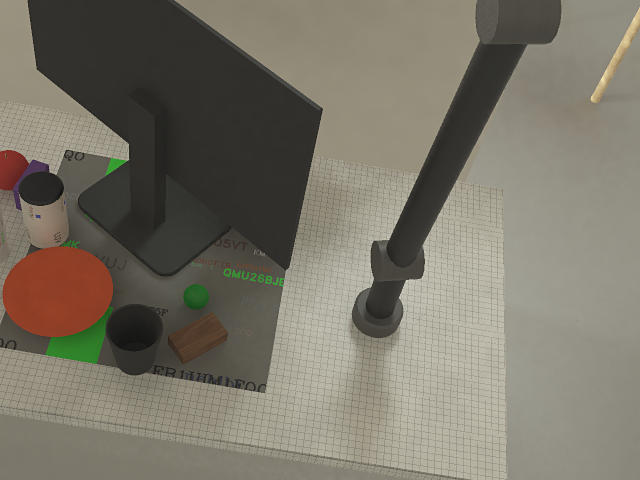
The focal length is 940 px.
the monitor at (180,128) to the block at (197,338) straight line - 0.3 m
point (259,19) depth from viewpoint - 1.8 m
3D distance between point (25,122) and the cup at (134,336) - 0.5 m
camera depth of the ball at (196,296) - 1.4 m
